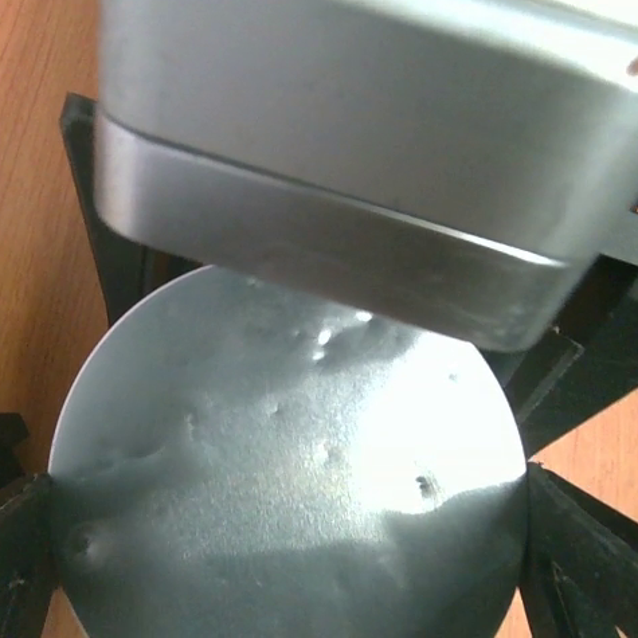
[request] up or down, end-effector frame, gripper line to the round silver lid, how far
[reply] up: 1.1 cm
